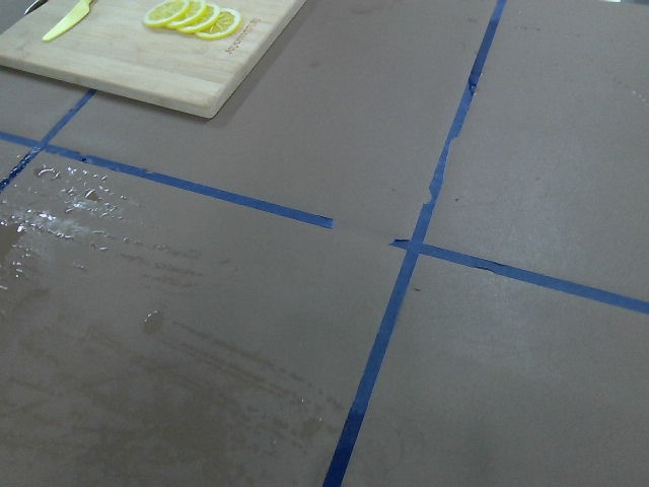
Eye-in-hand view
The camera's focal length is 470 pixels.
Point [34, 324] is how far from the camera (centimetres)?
36.6 centimetres or so.
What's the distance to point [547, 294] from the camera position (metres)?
It's about 0.347 metres away.
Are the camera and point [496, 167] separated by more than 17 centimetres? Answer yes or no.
Yes
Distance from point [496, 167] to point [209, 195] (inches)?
roughly 10.2 inches
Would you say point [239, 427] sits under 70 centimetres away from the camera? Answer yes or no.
Yes
